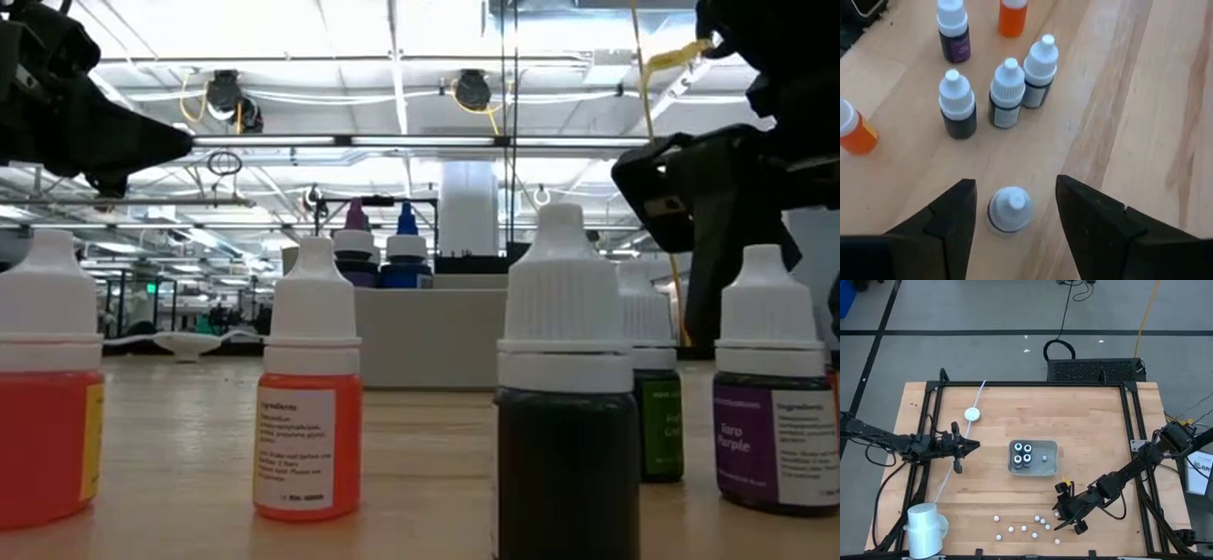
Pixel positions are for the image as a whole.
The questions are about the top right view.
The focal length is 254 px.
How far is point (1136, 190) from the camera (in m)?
0.142
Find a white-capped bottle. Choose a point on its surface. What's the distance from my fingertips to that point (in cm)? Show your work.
Where the fingertips would meet: at (1017, 184), depth ≈ 10.9 cm
White-capped bottle: at (1009, 210), depth ≈ 9.4 cm
Forward = object depth - fingertip depth = 9.4 - 10.9 = -1.5 cm
Right of the fingertips ≈ -0.4 cm
Down from the fingertips ≈ 0.7 cm
Distance = √(forward² + right² + down²) = √((-1.5)² + (-0.4)² + 0.7²) = 1.7 cm
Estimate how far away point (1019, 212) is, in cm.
9.4
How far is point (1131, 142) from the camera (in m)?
0.154
